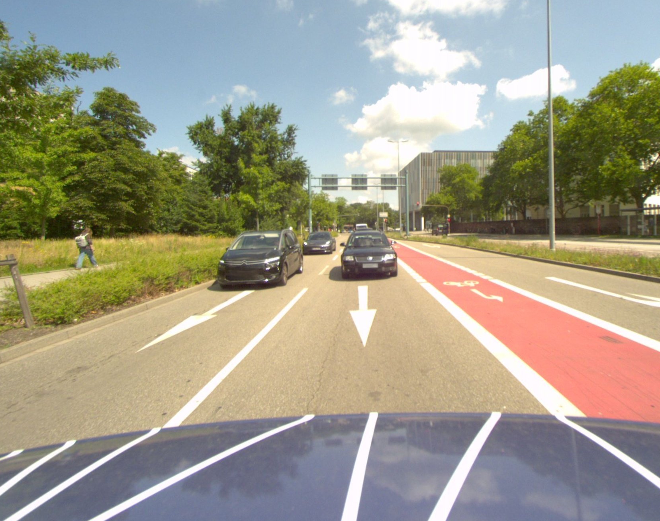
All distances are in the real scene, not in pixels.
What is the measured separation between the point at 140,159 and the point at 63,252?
11.6 meters

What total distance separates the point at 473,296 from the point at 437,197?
237 feet

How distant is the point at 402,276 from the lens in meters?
11.9

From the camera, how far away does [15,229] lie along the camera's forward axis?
2837 cm

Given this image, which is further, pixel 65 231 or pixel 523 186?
pixel 523 186

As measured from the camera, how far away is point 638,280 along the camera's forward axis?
7.91 meters

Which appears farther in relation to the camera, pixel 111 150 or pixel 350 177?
pixel 350 177

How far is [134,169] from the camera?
2543cm

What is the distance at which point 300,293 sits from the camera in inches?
389

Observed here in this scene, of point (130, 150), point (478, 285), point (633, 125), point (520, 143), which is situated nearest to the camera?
point (478, 285)

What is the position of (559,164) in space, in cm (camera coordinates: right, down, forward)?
(2595, -1071, 3718)

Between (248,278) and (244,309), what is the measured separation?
5.35 ft

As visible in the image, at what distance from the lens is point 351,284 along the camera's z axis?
1094 centimetres

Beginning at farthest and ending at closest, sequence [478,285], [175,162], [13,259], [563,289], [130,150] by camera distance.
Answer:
[175,162] > [130,150] > [13,259] > [478,285] > [563,289]

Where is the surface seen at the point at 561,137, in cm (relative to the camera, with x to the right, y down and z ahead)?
(2614, -1384, 3690)

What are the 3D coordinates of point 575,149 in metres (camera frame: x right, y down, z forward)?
(29.44, -13.22, 39.04)

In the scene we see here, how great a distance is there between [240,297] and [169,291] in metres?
1.67

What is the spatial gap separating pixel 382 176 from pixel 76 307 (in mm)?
35684

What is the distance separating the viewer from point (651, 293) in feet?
22.8

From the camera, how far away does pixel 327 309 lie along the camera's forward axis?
304 inches

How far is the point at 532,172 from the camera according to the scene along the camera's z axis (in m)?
39.7

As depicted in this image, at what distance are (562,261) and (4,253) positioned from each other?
71.8 feet

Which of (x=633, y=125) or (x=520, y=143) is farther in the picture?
(x=520, y=143)
